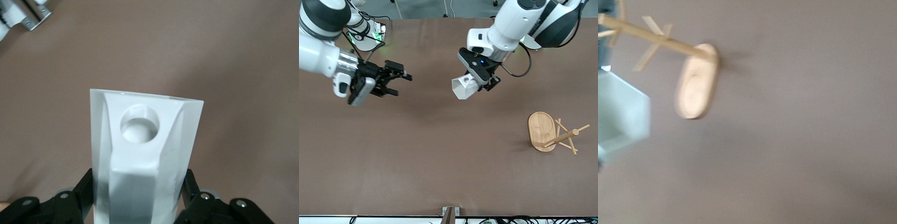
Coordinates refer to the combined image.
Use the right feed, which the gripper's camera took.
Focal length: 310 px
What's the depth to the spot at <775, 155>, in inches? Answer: 26.4 in or so.
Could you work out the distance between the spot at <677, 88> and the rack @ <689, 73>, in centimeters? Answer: They're about 9.3 cm apart.
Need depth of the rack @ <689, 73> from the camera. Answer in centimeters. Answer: About 92.6 cm.
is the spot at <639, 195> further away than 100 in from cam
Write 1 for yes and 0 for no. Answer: 0
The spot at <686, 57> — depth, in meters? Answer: 0.981 m or so.
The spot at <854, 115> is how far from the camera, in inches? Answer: It's roughly 21.8 in from the lens.
